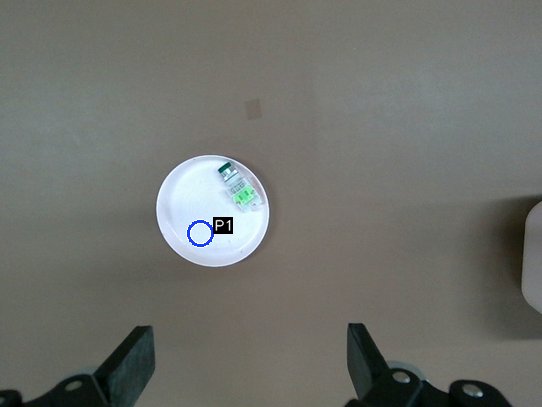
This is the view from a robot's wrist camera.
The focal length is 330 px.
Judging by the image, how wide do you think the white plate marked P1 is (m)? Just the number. 0.19
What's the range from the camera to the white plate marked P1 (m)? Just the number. 0.56
